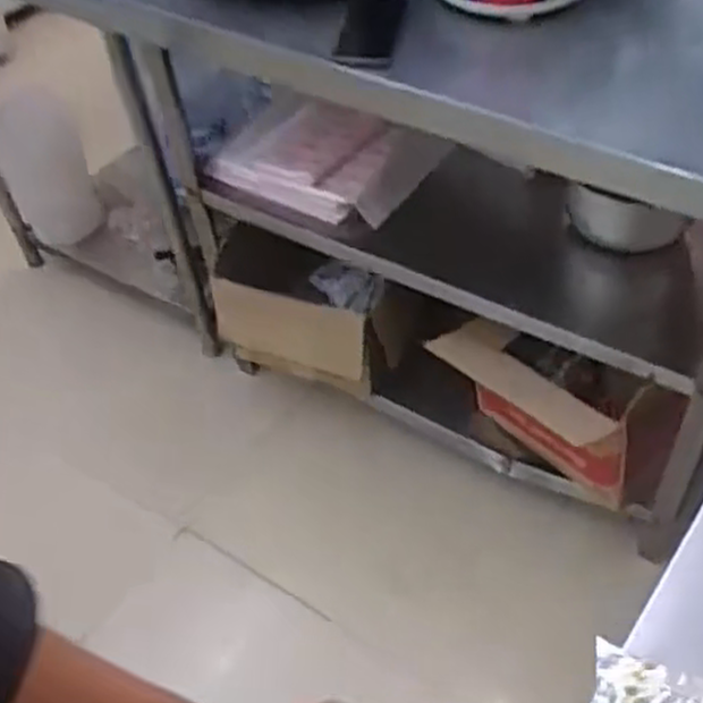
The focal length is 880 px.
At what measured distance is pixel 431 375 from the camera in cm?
172.0

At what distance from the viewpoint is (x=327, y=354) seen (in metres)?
1.80

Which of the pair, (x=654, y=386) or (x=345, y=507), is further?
(x=345, y=507)

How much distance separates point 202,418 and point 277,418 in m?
0.24

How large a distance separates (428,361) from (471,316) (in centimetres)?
18.6

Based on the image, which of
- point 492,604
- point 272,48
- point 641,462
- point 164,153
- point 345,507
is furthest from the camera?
point 345,507

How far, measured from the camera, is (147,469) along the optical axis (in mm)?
2537

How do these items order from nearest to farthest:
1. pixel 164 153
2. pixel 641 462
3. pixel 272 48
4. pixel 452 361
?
pixel 272 48 → pixel 641 462 → pixel 452 361 → pixel 164 153

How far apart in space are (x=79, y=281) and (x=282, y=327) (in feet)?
3.06

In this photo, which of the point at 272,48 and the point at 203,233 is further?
the point at 203,233

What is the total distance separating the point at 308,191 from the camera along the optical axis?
1.61 m

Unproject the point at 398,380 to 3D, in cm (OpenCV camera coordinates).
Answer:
(9.7, 6.1, 180.8)

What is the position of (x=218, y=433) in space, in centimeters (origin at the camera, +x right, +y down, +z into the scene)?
(-37.2, 23.4, 247.6)

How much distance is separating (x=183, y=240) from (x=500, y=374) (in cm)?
82.9

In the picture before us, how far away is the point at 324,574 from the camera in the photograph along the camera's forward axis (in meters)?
2.29

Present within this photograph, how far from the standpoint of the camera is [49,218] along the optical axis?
2182 mm

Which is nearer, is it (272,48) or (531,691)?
(272,48)

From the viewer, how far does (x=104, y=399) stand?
2.57 m

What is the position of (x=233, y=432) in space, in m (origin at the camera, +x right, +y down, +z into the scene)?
(-0.329, 0.229, 2.457)

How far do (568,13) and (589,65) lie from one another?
7.6 centimetres

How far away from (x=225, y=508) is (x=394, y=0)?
5.100ft

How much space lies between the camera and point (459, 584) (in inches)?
82.99

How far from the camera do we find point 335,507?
2.34 meters
